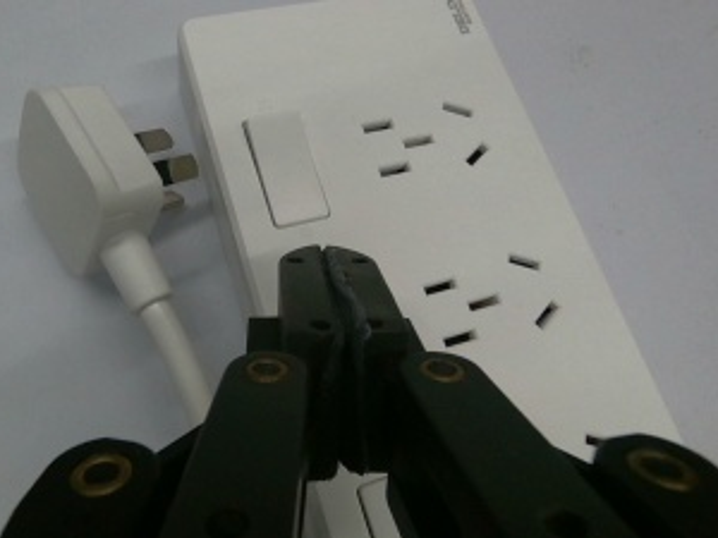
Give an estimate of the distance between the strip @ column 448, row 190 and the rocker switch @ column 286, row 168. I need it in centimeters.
That's roughly 4.1 centimeters.
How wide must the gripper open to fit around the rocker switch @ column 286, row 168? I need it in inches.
Around 0.5 inches across.
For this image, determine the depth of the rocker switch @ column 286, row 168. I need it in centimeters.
Close to 12.4 centimeters.
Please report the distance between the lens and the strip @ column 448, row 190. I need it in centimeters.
About 12.8 centimeters from the camera.
